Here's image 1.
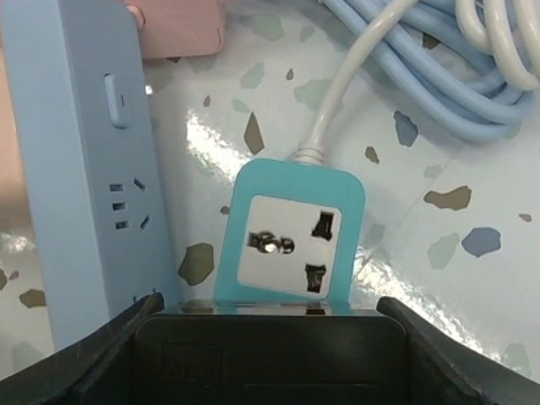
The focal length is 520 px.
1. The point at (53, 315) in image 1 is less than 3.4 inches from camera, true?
No
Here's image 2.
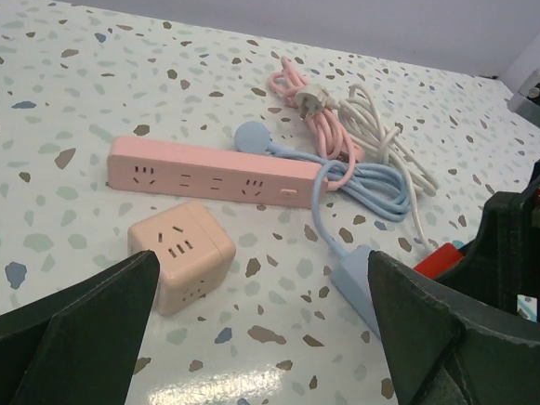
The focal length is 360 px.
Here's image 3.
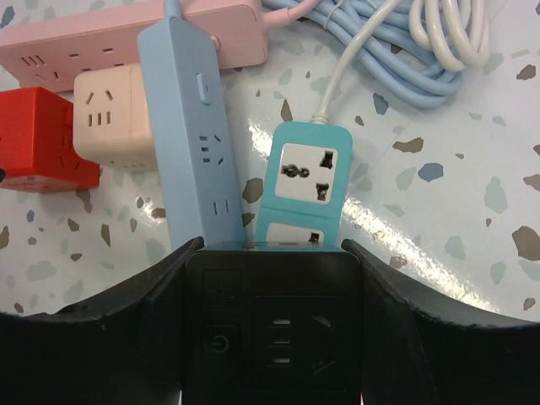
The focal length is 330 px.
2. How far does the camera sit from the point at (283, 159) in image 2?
~13.9 inches
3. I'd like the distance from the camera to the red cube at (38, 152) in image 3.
~8.1 inches
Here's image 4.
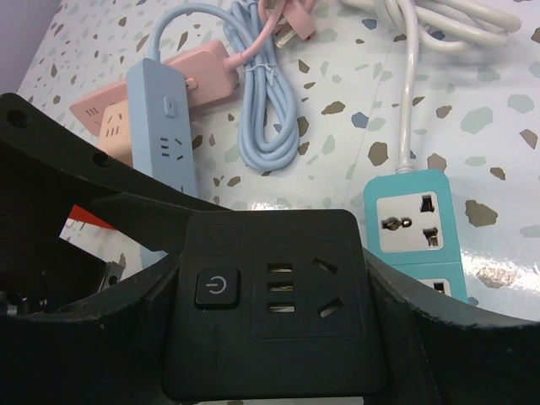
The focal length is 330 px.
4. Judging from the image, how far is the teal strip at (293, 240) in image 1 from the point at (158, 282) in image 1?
~2.1 inches
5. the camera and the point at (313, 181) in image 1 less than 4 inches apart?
No
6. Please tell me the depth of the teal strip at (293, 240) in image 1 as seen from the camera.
~7.4 inches
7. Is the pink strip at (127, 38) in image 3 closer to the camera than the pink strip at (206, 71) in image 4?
Yes
